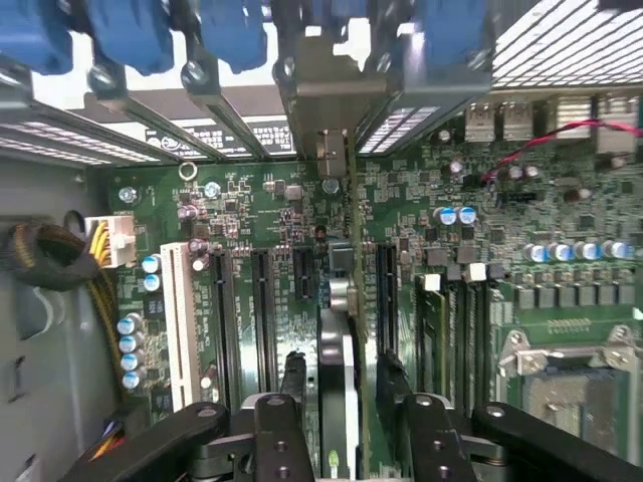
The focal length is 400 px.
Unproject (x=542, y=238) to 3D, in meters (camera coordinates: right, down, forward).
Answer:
(0.112, -0.004, 0.200)

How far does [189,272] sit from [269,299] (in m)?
0.041

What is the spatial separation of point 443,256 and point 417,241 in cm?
1.5

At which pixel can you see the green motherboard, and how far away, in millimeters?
(252, 222), 196 millimeters

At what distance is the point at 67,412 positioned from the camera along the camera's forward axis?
0.551 feet

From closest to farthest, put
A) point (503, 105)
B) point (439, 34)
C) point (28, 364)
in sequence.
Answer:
point (439, 34), point (28, 364), point (503, 105)

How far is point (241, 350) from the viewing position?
7.89 inches

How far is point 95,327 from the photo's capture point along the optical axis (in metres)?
0.191

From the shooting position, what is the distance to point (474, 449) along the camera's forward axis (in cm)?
9.2

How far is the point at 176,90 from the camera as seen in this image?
9.0 centimetres

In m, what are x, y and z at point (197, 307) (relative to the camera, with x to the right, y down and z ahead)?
(-0.062, 0.031, 0.198)

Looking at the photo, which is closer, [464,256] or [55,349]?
[55,349]

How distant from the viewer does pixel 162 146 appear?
14.9cm

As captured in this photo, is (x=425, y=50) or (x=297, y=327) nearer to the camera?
(x=425, y=50)

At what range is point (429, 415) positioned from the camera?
9.7 cm

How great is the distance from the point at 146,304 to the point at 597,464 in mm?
184

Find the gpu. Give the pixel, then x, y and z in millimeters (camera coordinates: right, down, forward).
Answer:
(341,342), at (6, 30, 124)

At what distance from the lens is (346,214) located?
0.197m

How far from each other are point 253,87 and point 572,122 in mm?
147
